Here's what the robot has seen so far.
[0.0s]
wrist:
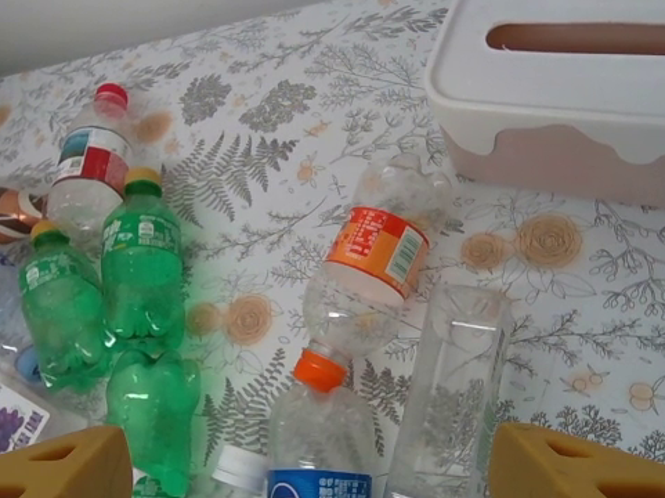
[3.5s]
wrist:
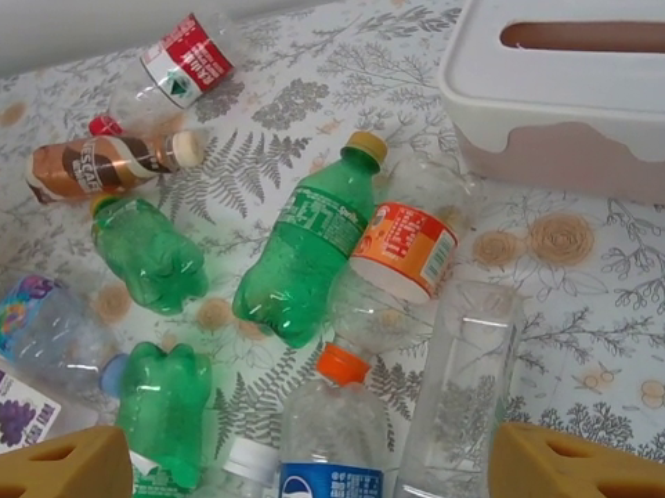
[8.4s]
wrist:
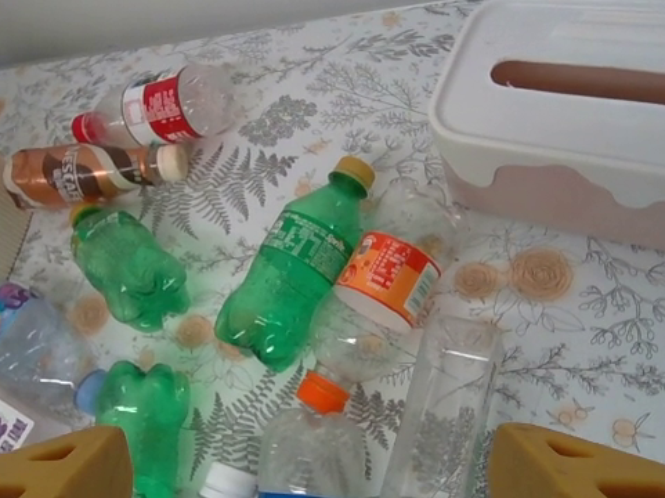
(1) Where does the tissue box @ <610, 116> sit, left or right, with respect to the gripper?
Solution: Right
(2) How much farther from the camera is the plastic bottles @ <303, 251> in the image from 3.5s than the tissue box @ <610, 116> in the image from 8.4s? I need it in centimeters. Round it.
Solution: 6 cm
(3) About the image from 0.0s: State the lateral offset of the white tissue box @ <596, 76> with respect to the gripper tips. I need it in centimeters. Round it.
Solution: 16 cm right
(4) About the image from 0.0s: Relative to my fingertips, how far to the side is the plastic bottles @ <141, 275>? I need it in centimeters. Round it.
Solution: 12 cm left
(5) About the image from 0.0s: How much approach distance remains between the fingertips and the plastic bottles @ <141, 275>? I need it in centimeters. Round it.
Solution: ~29 cm
